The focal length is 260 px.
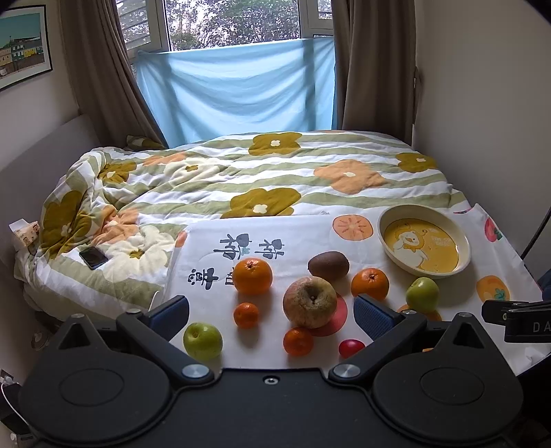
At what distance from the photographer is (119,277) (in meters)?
0.678

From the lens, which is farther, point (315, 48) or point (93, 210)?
point (315, 48)

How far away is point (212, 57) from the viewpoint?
51.41 inches

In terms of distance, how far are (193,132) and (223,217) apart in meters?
1.069

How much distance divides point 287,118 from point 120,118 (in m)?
1.180

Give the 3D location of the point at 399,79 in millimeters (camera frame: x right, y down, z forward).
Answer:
(799, -996, 1225)

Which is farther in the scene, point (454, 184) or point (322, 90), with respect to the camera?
point (322, 90)

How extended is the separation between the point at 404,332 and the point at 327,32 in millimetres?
1788

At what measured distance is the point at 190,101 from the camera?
4.895 feet

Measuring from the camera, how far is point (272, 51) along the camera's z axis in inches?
51.28

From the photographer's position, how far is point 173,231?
0.857 meters

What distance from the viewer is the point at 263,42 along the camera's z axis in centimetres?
126.4

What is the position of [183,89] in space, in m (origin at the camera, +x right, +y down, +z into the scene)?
(-0.588, -0.993, 1.430)

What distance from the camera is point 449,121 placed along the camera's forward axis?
1007mm

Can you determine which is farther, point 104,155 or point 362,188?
point 104,155

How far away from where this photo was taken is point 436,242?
0.438 metres

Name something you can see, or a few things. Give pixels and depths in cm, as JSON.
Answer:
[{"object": "flowered quilt", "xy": [276, 179], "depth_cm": 102.1}, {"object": "big brownish apple", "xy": [309, 302], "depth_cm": 31.6}, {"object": "phone", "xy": [93, 257], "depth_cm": 76.5}, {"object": "empty yellow duck bowl", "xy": [463, 238], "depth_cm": 40.6}]

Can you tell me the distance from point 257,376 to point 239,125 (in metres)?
1.772
